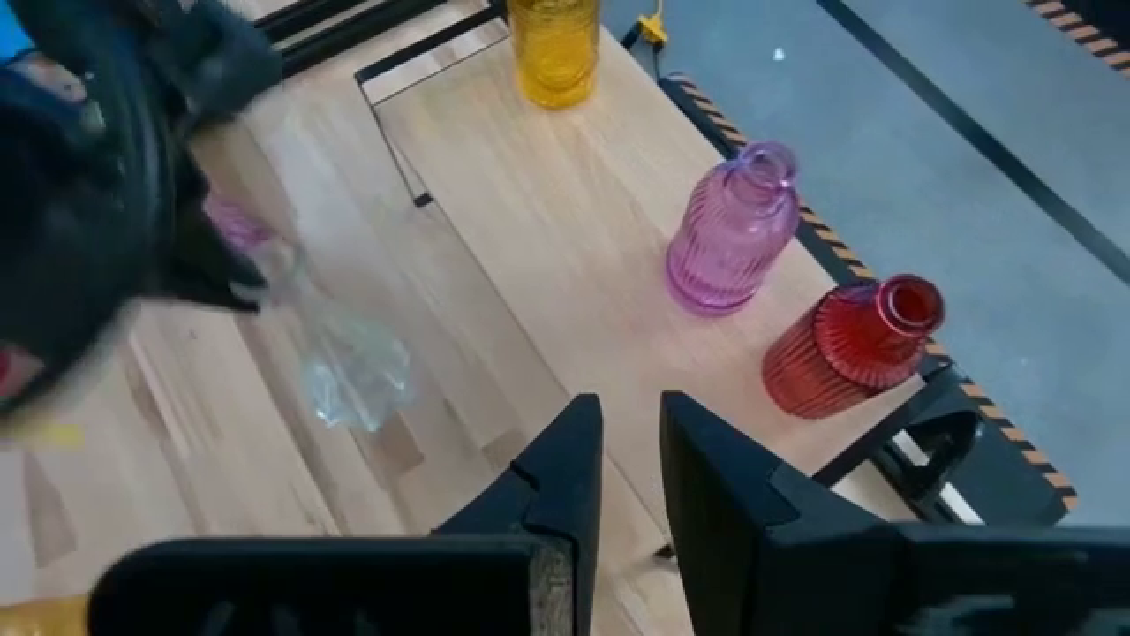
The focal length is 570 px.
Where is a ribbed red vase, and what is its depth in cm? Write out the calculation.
Position in the image: (850, 352)
Opposite edges: (829, 293), (879, 393)
Apparent size = √((879 - 829)² + (393 - 293)²) = 112 px
True size ≈ 5.5 cm
Depth = focal length × true size / apparent size = 570 × 5.5 / 112 = 28.0 cm
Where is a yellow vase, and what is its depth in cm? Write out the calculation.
Position in the image: (567, 80)
Opposite edges: (516, 53), (597, 53)
Apparent size = 597 - 516 = 81 px
True size ≈ 5.8 cm
Depth = focal length × true size / apparent size = 570 × 5.8 / 81 = 40.8 cm
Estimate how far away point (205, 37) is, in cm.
19.4
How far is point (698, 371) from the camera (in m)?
0.37
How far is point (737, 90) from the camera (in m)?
1.69
